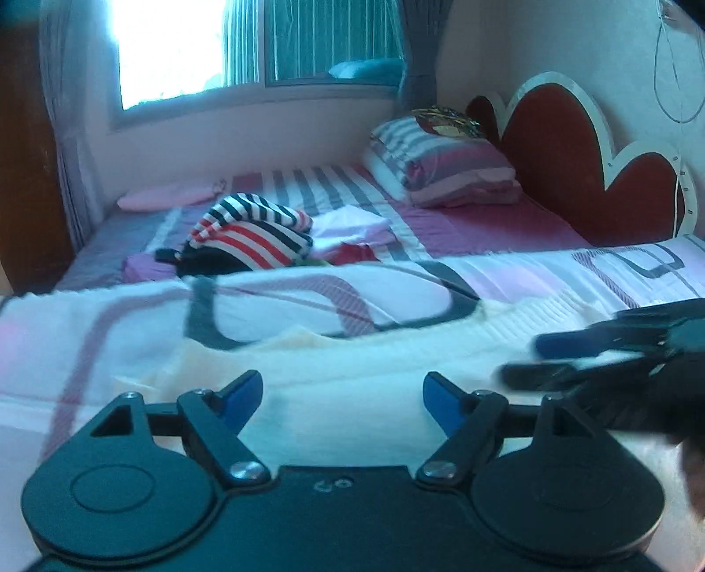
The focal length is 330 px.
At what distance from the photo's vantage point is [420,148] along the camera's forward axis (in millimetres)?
1194

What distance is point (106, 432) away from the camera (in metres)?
0.07

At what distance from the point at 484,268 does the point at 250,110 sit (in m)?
1.61

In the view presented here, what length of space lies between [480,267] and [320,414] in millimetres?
238

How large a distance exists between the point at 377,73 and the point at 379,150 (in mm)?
671

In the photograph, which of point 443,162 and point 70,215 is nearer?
point 443,162

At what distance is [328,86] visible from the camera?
149.2cm

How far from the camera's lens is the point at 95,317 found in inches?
10.02

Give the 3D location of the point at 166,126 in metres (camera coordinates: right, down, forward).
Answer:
(-0.944, -0.904, 1.365)

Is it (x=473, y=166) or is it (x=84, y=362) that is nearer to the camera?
(x=84, y=362)

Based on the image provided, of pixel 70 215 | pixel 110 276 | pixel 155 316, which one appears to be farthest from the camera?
pixel 70 215

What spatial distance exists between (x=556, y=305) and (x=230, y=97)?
5.718 ft

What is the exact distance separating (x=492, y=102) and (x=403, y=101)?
19.23 inches

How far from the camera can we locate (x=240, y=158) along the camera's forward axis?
1.57 meters

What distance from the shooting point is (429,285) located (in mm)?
305

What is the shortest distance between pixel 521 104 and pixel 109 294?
5.511 feet

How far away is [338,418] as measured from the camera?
0.609 ft

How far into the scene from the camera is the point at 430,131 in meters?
1.23

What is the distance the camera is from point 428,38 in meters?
1.33

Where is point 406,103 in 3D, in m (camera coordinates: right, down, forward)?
(0.333, -1.065, 1.543)

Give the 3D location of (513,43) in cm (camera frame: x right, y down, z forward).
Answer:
(88.2, -134.6, 116.3)

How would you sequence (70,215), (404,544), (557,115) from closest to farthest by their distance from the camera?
(404,544) < (557,115) < (70,215)

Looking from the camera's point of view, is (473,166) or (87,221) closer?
(473,166)
